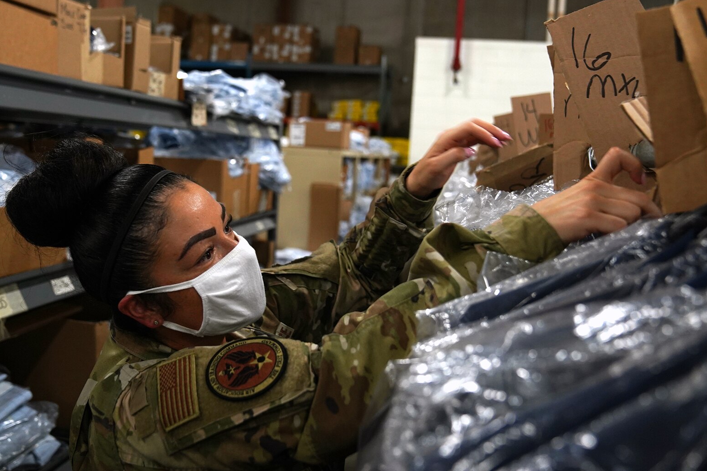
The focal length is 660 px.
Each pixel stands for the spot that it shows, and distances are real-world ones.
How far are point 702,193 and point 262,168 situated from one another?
3274 mm

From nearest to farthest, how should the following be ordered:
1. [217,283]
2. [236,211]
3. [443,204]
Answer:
1. [217,283]
2. [443,204]
3. [236,211]

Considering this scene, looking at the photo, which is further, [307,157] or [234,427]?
[307,157]

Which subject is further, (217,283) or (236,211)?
(236,211)

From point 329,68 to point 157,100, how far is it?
4.66 m

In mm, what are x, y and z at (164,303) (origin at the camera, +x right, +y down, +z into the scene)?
(-331, 119, 1145)

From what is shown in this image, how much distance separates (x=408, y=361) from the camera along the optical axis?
642 mm

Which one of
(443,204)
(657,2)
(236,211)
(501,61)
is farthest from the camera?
(657,2)

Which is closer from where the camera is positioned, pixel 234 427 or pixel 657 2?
pixel 234 427

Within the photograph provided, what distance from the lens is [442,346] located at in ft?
2.09

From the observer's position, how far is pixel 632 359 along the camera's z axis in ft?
1.55

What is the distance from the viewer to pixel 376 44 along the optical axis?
7806 mm

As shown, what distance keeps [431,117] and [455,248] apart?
3920mm

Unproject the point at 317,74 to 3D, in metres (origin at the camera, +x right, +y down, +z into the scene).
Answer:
(-0.44, -1.94, 7.86)

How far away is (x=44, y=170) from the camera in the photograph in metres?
1.12

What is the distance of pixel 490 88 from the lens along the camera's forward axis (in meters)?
4.57

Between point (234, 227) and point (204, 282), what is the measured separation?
2.12 meters

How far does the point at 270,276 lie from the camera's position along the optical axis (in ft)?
4.60

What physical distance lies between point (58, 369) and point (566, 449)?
2.04 meters

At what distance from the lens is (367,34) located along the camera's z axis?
7834 mm

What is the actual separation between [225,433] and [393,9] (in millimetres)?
7523

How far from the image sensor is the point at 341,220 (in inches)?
192

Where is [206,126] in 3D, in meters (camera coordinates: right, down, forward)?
(-0.65, -0.48, 2.90)
